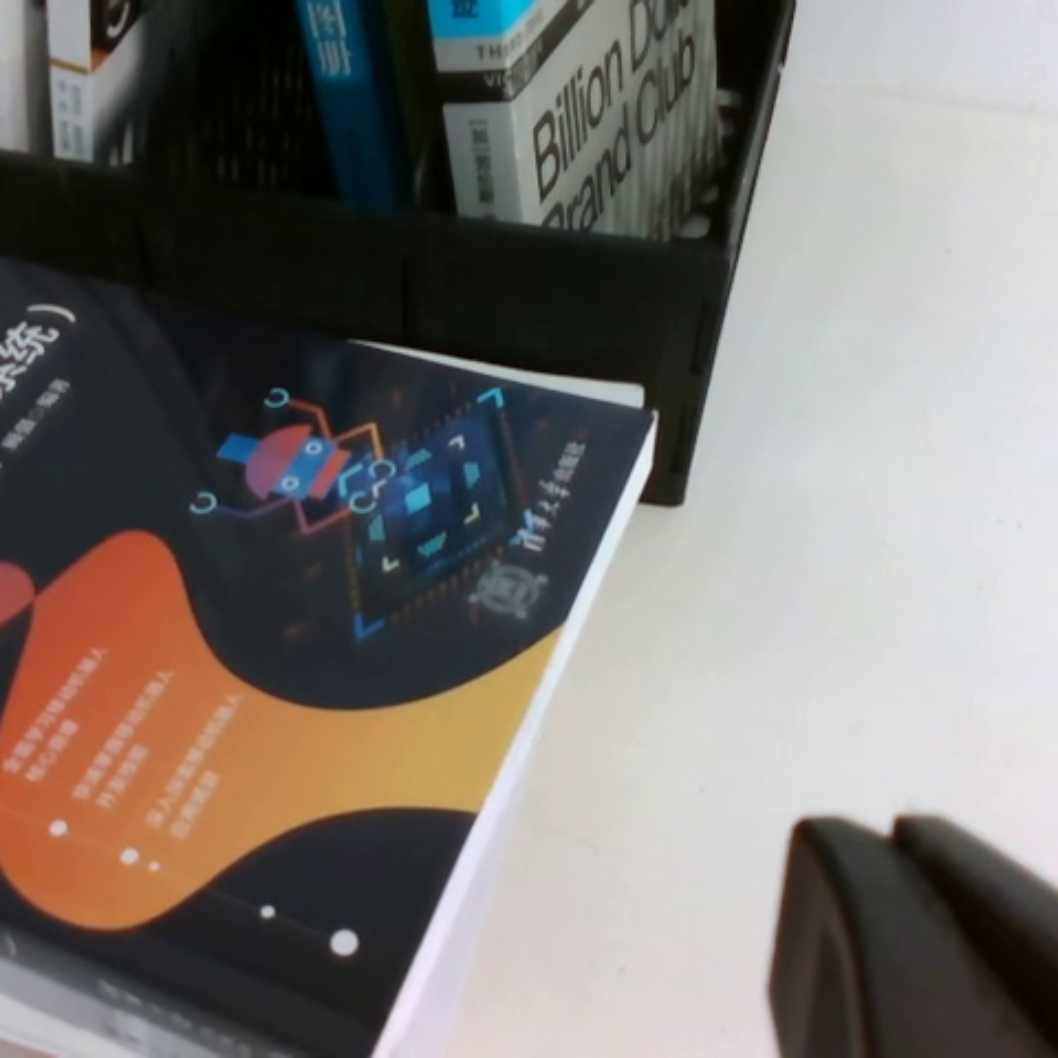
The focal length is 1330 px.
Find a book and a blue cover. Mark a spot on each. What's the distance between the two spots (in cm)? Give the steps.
Book: pixel (84, 605), depth ~ 29.3 cm
Blue cover: pixel (349, 56), depth ~ 35.7 cm
Offset in the image plane ~ 15.5 cm
Depth offset = 35.7 - 29.3 = 6.4 cm
Straight-line distance = sqrt(offset in the image plane**2 + depth offset**2) = sqrt(15.5**2 + 6.4**2) = 16.8 cm
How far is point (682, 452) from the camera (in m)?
0.390
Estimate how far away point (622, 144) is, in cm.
42.8
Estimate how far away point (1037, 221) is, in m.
0.495
